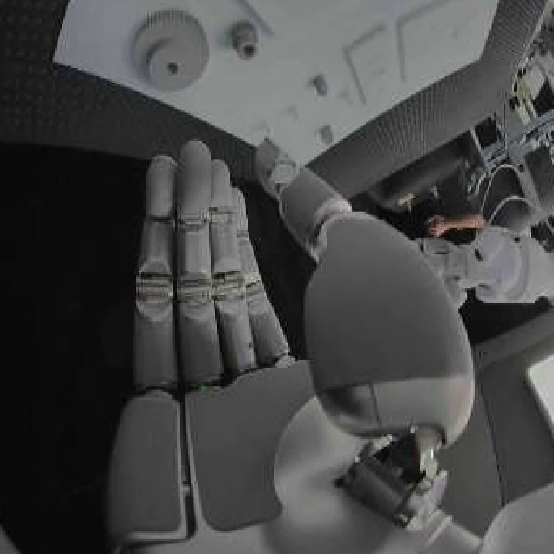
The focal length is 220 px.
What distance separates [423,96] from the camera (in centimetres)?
26.7

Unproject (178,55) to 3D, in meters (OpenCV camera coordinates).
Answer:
(-0.073, -0.121, 0.113)

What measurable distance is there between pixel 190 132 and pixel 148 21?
124 millimetres

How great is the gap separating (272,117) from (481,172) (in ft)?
4.33

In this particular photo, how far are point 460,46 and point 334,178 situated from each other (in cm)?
37.1

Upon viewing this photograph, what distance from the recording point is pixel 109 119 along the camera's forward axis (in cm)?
15.0

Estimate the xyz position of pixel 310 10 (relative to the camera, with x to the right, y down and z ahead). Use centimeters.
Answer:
(2.3, -16.6, 11.7)

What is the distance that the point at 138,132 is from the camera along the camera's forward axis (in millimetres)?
182

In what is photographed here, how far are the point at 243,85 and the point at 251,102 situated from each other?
2.7 cm

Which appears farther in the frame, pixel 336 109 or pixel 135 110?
pixel 336 109

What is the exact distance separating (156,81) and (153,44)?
0.02 metres

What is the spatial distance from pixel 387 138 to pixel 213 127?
0.37 metres

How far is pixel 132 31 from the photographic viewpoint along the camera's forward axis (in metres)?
0.09

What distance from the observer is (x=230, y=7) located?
10.5 cm

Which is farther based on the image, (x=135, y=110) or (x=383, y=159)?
(x=383, y=159)

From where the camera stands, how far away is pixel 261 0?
0.320 ft

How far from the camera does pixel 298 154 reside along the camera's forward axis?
345mm

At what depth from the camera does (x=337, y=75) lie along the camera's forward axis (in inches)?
7.81

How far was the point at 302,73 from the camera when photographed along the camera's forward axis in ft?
0.61

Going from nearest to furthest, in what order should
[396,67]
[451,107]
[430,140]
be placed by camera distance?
[396,67], [451,107], [430,140]

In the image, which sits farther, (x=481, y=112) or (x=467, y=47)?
(x=481, y=112)

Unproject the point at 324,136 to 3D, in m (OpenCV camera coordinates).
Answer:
(0.070, -0.167, 0.291)

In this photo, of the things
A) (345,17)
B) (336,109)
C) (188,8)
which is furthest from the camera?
(336,109)
